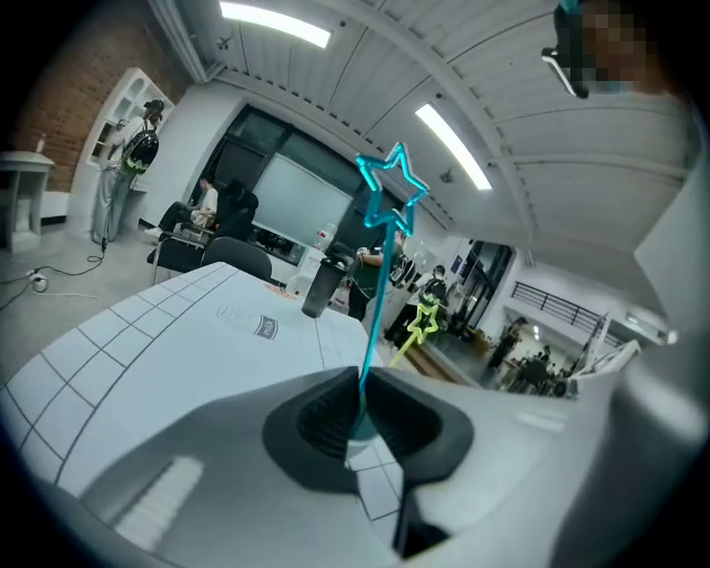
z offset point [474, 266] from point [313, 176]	2.26 meters.
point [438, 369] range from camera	2.42 meters.
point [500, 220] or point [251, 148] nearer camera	Point [251, 148].
